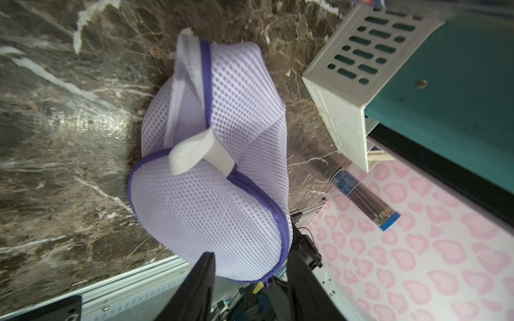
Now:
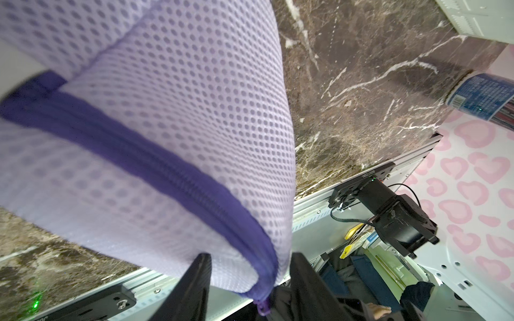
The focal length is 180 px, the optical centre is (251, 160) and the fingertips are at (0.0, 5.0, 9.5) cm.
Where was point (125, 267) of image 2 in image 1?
[101, 273]
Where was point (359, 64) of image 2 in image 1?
[299, 154]
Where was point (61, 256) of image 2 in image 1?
[70, 250]
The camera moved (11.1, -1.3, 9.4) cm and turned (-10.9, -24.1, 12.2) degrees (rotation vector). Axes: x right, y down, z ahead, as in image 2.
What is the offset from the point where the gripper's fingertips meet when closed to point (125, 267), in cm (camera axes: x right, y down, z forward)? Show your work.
Same point in image 1: (101, 273)
Lens distortion: small
Without the rotation = (101, 273) rotated by (10.9, 24.1, -12.2) degrees = (223, 229)
Shift in x = 223 − 125 = 98 px
Pixels from centre = 223 − 251 = -28 px
Depth = (focal length × move right − pixels from centre × move ahead) ÷ shift = (180 × 11.1 − (-28) × 9.4) ÷ 98 = (1998 − (-263.2)) ÷ 98 = 2261.2 ÷ 98 = 23.1 cm
Right of the camera ≈ -16.1 cm
Down from the camera ≈ 12.9 cm
From the fingertips = (right, down, depth) − fingertips = (-16.1, 12.9, 23.1) − (0.0, 5.0, 9.5) = (-16.1, 7.9, 13.6) cm
Between the fingers? no
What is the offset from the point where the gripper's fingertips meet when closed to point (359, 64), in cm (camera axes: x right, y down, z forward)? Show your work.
Same point in image 1: (299, 154)
Lens distortion: small
Without the rotation = (299, 154) rotated by (10.9, 24.1, -12.2) degrees = (393, 90)
Shift in x = 393 − 359 = 34 px
Pixels from centre = 393 − 251 = 142 px
Depth = (focal length × move right − pixels from centre × move ahead) ÷ shift = (180 × 11.1 − 142 × 9.4) ÷ 34 = (1998 − 1334.8) ÷ 34 = 663.2 ÷ 34 = 19.5 cm
Right of the camera ≈ 11.8 cm
Down from the camera ≈ -9.7 cm
From the fingertips = (right, down, depth) − fingertips = (11.8, -9.7, 19.5) − (0.0, 5.0, 9.5) = (11.8, -14.7, 10.0) cm
Between the fingers? no
